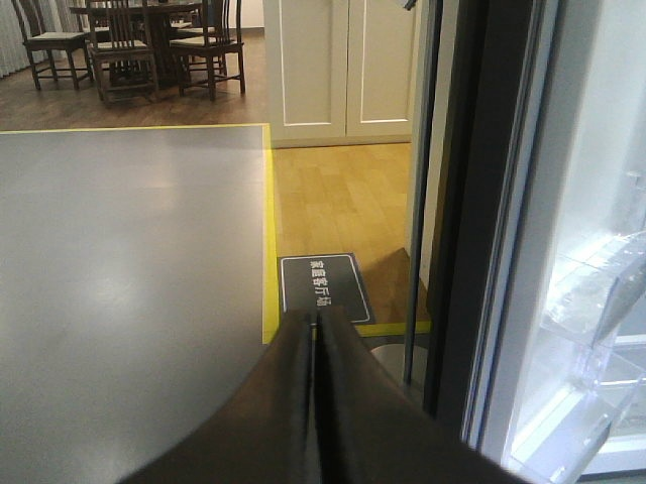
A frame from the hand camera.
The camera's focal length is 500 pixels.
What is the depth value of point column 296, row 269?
190 centimeters
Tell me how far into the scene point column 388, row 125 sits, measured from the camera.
333 centimeters
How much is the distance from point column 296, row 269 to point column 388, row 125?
175 centimeters
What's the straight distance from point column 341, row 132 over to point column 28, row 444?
255 centimeters
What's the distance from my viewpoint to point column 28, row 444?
122 centimeters
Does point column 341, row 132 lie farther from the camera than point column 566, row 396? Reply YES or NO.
YES
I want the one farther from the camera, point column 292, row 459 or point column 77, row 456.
point column 77, row 456
